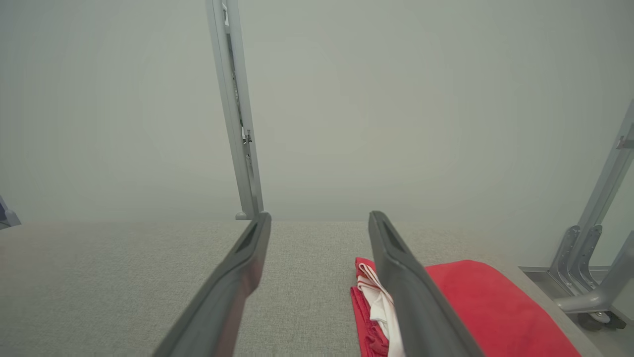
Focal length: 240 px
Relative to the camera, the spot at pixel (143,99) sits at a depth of 67 cm.
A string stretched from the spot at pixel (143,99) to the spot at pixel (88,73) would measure 17 cm.
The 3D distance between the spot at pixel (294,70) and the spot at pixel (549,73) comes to 61 cm.
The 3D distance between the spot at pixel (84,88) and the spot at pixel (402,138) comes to 90 cm.
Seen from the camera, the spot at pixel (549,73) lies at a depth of 54 cm.
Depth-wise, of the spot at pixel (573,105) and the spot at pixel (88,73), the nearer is the spot at pixel (573,105).
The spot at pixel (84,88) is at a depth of 67 cm.
